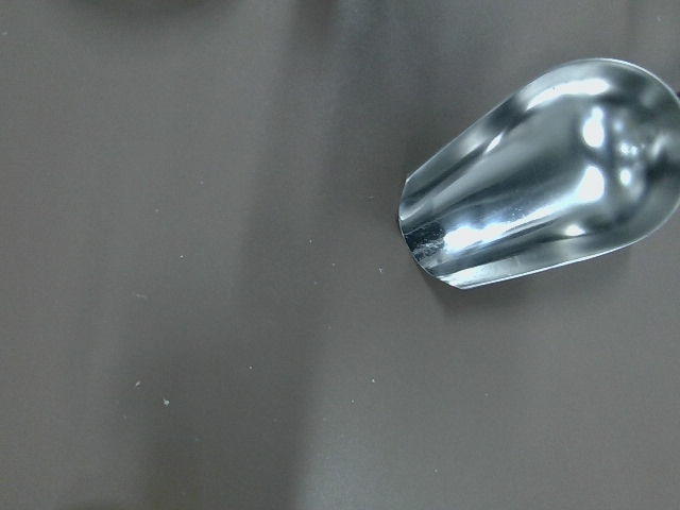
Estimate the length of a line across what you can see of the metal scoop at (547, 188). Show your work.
Actual size ≈ 10.1 cm
Edge pixels: (517, 91), (571, 263)
Size in the image = √((571 − 517)² + (263 − 91)²) = 180 px
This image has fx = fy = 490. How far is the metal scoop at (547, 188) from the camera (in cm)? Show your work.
Depth = focal length × actual size / size in the image = 490 × 10.1 / 180 = 27.5 cm
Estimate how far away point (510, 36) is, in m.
0.30
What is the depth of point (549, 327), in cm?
28.9
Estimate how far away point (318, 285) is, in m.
0.29
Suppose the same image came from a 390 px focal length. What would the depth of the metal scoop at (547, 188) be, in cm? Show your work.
Depth = focal length × actual size / size in the image = 390 × 10.1 / 180 = 21.9 cm
